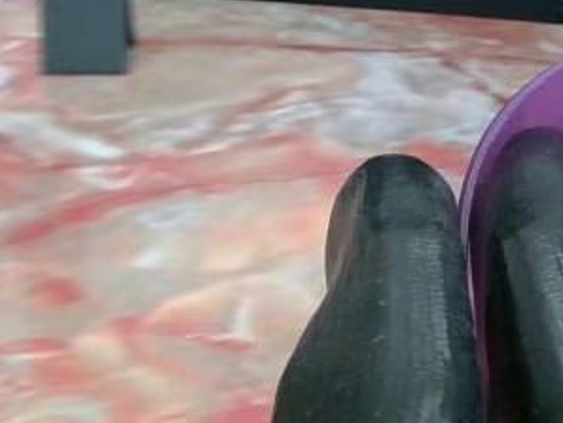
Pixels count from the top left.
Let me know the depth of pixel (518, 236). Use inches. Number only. 3.0
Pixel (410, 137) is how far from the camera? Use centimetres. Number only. 56.3
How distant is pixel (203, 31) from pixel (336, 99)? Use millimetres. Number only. 201
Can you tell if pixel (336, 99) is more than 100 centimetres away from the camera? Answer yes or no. No.
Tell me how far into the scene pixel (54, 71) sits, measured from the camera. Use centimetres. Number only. 64.1
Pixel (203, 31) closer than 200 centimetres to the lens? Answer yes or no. Yes.
